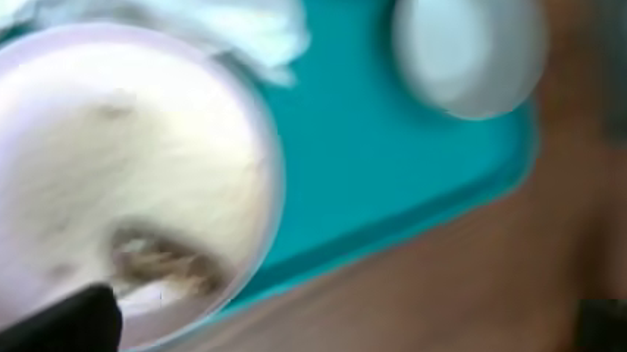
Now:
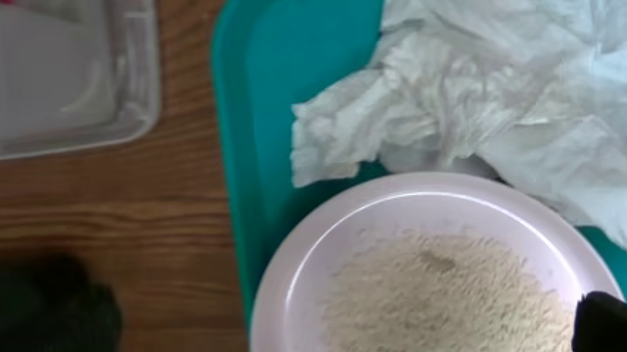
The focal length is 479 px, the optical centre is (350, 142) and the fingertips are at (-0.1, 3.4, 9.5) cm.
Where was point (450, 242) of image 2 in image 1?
[124, 93]
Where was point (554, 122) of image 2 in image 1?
out of view
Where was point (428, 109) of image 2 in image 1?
out of view
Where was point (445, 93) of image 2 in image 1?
out of view
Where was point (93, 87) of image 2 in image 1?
out of view
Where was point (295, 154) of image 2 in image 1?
out of view
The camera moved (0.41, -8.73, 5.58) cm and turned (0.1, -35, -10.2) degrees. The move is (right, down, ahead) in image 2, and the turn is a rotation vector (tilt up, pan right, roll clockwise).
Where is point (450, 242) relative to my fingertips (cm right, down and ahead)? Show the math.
Same point in image 1: (124, 93)
Lens distortion: small
Corrected for the turn = (124, 93) rotated by (-0.1, 35, 10.2) degrees = (442, 87)
Shift in y = 87 - 242 = -155 px
Pixels from centre = 87 - 142 = -55 px
Depth = (focal length * move down - pixels from centre * move ahead) / shift = (479 * (-8.73) - (-55) * 5.58) / (-155) = (-4181.67 - (-306.9)) / (-155) = -3874.77 / (-155) = 25.0 cm
Right of the camera = (x - centre x) * depth / focal length = (450 - 350) * 25.0 / 479 = 5.2 cm
Down from the camera = (y - centre y) * depth / focal length = (242 - 142) * 25.0 / 479 = 5.2 cm
Offset = (right, down, depth) - fingertips = (5.2, 5.2, 25.0) - (-0.1, 3.4, 9.5) = (5.3, 1.8, 15.5) cm
If I closed now, would that point be between the fingertips? no
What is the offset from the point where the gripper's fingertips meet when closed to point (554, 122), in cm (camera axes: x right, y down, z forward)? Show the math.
Same point in image 1: out of view, so can't triangulate
Depth ~ 20.4 cm
Right of the camera = (x - centre x) * depth / focal length = (554 - 350) * 20.4 / 479 = 8.7 cm
Down from the camera = (y - centre y) * depth / focal length = (122 - 142) * 20.4 / 479 = -0.9 cm
Offset = (right, down, depth) - fingertips = (8.7, -0.9, 20.4) - (-0.1, 3.4, 9.5) = (8.8, -4.3, 10.9) cm
If I closed now, would that point be between the fingertips? no
